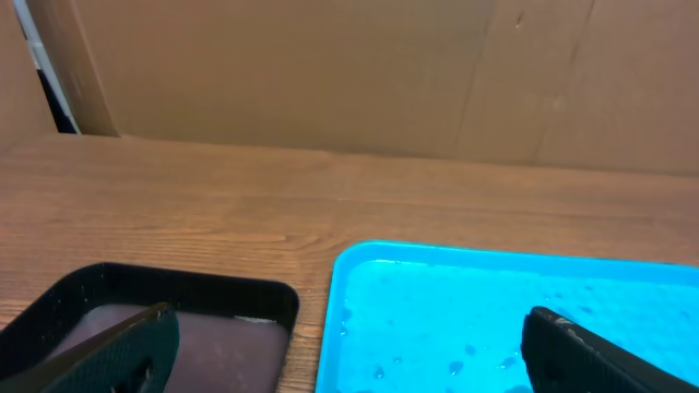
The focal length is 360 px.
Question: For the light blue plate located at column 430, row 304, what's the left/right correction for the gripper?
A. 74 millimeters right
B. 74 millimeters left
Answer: A

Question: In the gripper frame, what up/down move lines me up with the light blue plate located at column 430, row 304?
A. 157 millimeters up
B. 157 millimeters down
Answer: B

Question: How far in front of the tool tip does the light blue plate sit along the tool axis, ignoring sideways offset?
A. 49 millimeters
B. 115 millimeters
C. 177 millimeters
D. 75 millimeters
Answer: C

